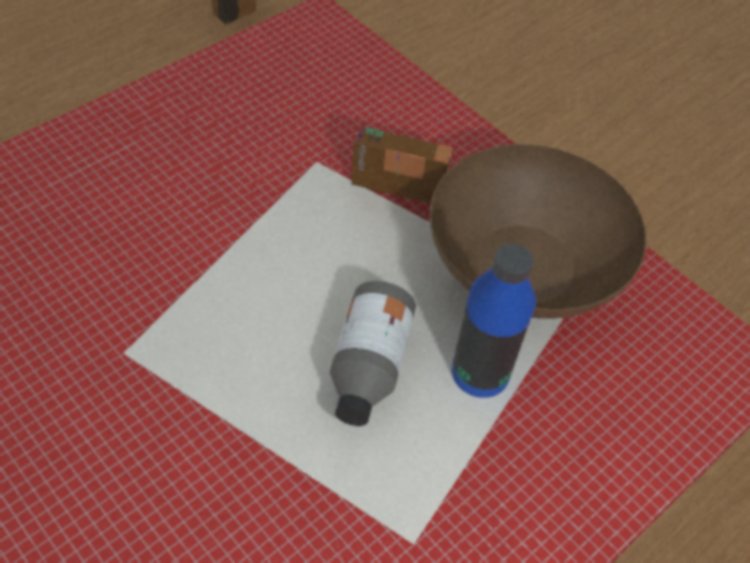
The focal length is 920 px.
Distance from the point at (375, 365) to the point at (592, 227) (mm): 293 millimetres
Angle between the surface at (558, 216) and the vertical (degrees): 53 degrees
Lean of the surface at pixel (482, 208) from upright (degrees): 51 degrees
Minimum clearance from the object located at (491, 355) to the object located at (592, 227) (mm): 5 millimetres
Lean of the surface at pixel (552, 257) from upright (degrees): 90 degrees
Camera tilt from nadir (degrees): 37 degrees
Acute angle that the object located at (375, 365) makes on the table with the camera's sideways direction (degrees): 77 degrees
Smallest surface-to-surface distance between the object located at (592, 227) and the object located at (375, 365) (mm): 42 millimetres
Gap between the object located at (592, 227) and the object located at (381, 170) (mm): 12 millimetres
